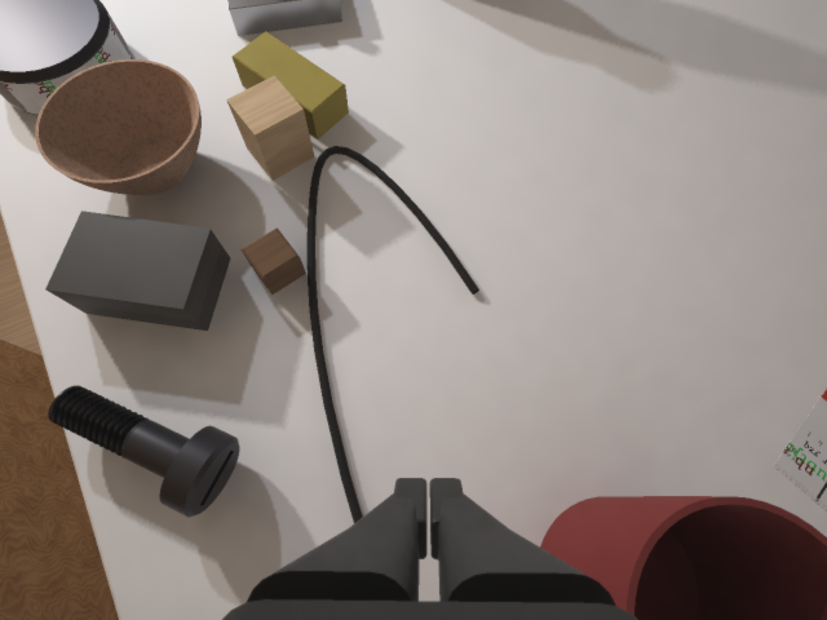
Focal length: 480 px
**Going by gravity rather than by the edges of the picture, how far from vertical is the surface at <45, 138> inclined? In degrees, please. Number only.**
14

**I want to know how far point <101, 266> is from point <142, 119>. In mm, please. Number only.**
114

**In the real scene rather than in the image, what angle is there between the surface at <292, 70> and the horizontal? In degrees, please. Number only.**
0

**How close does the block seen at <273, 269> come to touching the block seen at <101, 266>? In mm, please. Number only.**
14

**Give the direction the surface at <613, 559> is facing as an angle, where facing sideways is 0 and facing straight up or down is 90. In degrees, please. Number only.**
0

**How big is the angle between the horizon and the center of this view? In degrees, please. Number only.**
69

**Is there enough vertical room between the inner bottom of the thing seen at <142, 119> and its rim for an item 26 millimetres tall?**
yes

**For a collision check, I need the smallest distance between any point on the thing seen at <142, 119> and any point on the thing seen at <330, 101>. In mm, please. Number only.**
43

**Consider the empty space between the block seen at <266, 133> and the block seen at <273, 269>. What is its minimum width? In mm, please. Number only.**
48

